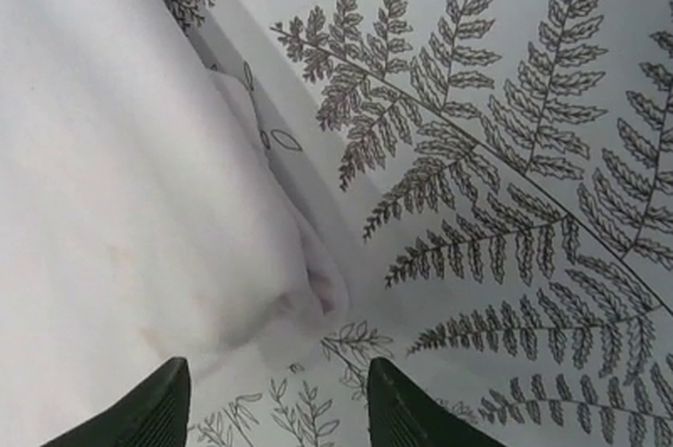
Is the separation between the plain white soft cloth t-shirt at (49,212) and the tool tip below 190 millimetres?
yes

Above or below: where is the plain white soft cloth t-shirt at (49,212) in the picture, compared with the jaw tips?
above

